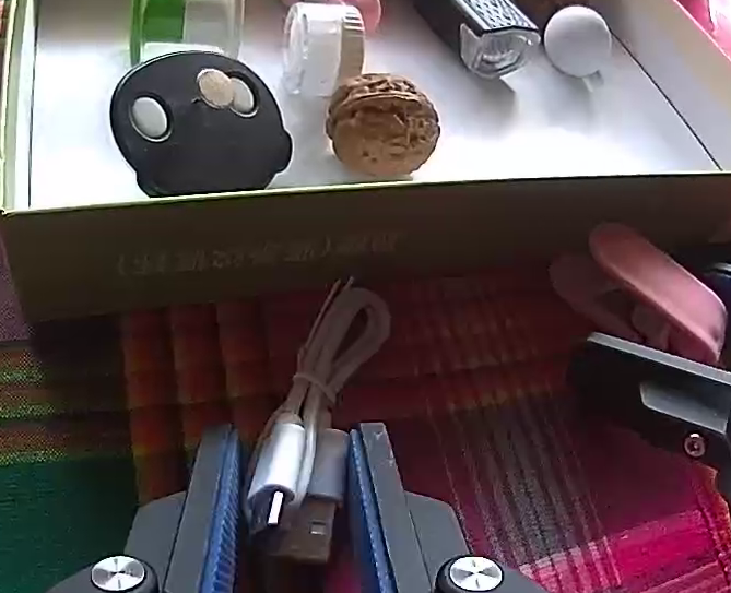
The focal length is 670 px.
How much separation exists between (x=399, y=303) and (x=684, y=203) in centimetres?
8.9

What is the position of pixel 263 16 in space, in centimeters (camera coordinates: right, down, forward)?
(-3.3, -9.5, 21.3)

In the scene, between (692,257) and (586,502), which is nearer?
(586,502)

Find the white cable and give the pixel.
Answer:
(308, 461)

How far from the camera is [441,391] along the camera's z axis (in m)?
0.15

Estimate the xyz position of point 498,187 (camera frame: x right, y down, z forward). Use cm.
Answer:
(2.8, -2.3, 14.0)

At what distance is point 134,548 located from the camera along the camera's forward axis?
8.4cm

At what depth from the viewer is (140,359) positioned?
0.14 meters

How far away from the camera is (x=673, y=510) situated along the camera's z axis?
0.478 ft

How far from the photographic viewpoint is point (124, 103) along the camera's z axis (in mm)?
141

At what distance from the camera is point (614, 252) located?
0.526ft

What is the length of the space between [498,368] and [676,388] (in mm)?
43

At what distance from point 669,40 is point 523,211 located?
0.510 feet

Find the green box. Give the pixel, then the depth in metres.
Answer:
(379, 253), 0.147 metres

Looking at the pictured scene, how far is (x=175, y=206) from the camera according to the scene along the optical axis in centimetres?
11.5

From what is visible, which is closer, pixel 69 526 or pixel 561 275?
pixel 69 526

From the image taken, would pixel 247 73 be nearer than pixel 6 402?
No

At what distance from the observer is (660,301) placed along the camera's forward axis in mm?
151

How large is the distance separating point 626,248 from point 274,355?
9.2 cm
